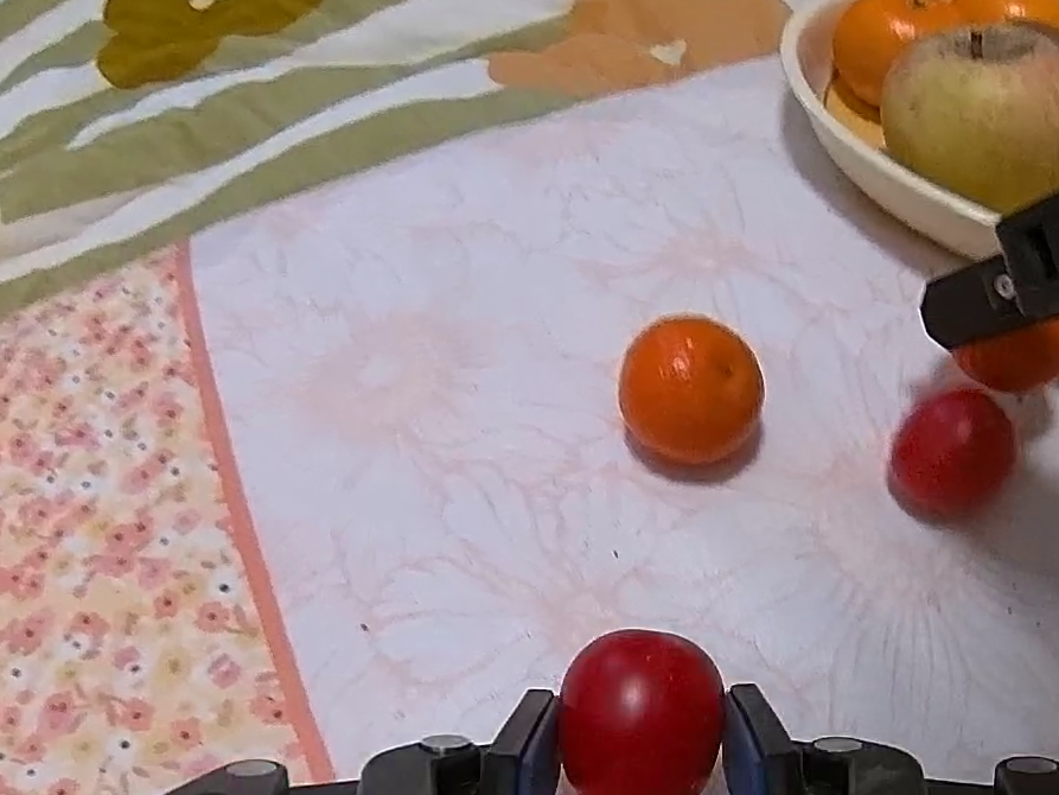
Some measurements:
How far away does the red fruit located at (644, 701) sit from the point where this was shot? A rough figure will do.
=> 5 inches
I want to know how far the tangerine located at (690, 375) is from the camera. A rough figure will do.
=> 8 inches
I'm wondering whether the tangerine located at (690, 375) is less wide than 0.9 inches.
=> No
